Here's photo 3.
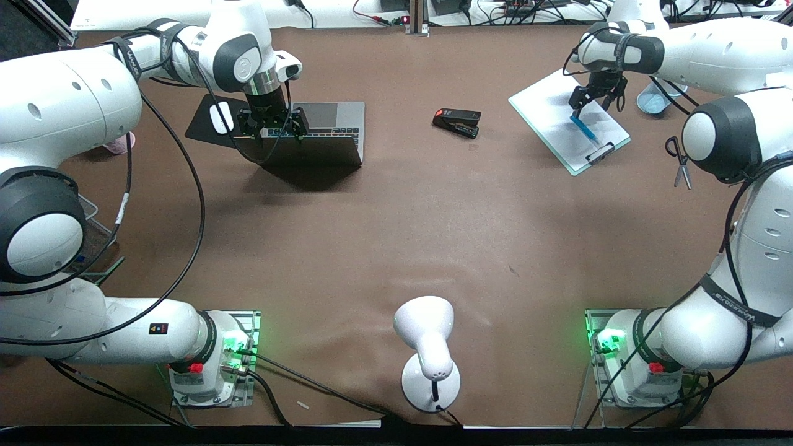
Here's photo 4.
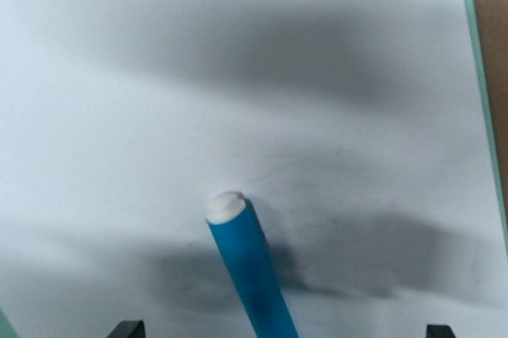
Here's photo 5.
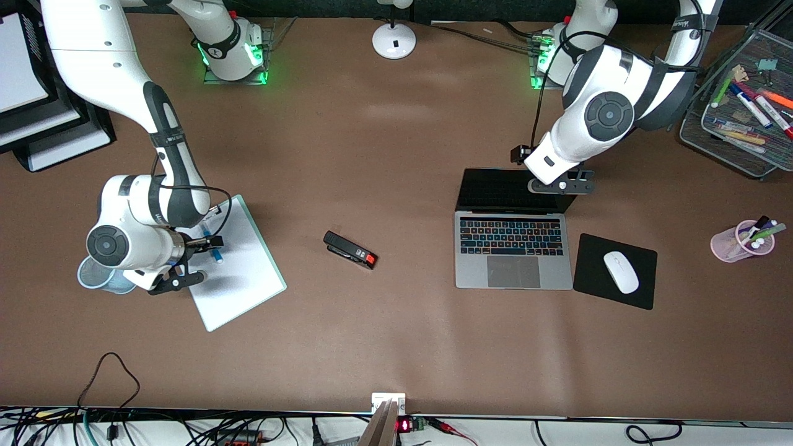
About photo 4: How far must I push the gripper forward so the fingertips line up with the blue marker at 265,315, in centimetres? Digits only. 2
